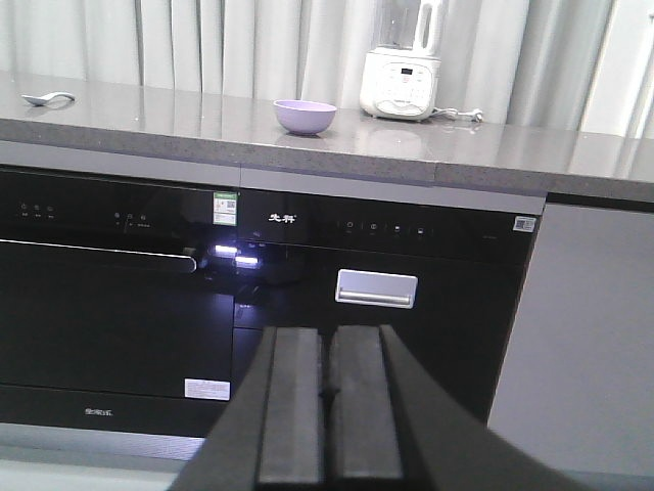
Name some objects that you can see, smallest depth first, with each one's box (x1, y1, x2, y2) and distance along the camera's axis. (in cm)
1. purple bowl: [274, 100, 336, 135], 101.8 cm
2. silver spoon: [21, 92, 76, 106], 104.7 cm

